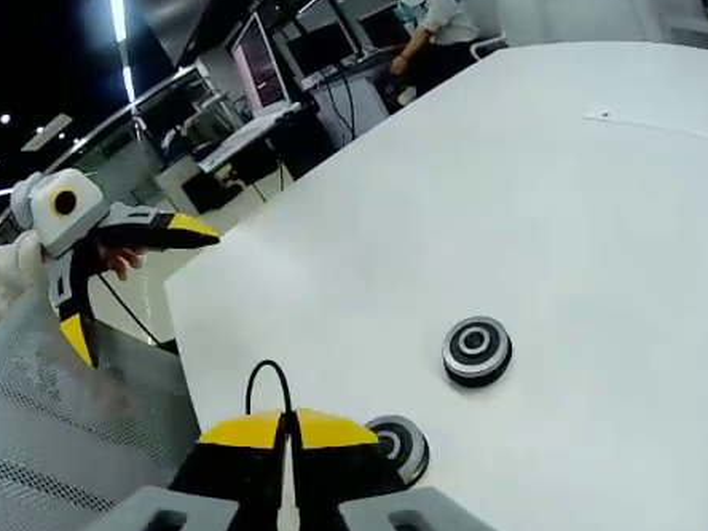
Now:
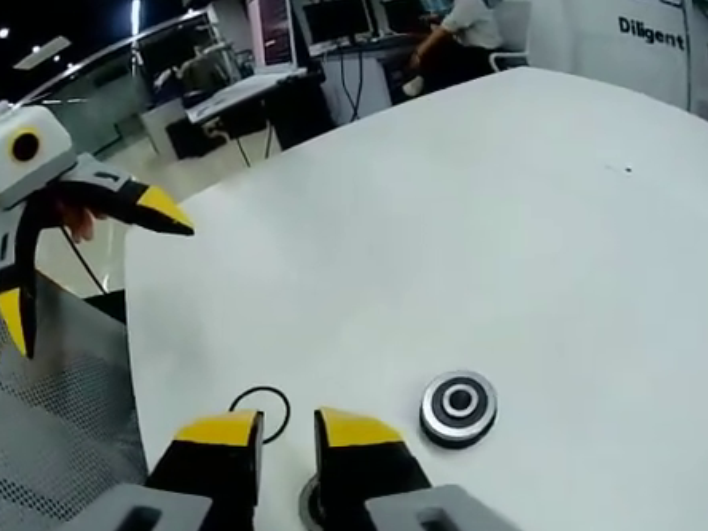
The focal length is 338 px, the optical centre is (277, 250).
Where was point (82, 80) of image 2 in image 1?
[91, 153]
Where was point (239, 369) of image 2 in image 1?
[284, 365]
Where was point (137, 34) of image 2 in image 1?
[135, 100]
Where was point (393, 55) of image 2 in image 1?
[380, 70]
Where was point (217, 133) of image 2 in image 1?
[232, 182]
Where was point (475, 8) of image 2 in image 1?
[447, 5]
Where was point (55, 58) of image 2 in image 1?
[60, 136]
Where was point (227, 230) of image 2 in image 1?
[254, 254]
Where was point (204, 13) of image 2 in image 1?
[195, 68]
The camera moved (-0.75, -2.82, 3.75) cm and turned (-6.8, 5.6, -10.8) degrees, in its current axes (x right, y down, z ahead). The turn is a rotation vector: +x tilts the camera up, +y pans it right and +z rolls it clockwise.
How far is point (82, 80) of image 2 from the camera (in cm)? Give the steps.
Same point in image 1: (91, 153)
Lens distortion: too large to triangulate
Depth ≈ 399.5 cm
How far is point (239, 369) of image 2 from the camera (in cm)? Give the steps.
Same point in image 1: (284, 365)
Lens distortion: small
Corrected for the turn = (284, 365) rotated by (6.8, -5.6, 10.8) degrees = (234, 319)
Shift in y = 319 - 369 = -50 px
Pixels from centre = 319 - 250 = 69 px
Depth = (focal length * move down - pixels from centre * move ahead) / shift = (338 * (-2.82) - 69 * 3.75) / (-50) = (-953.16 - 258.75) / (-50) = -1211.91 / (-50) = 24.2 cm
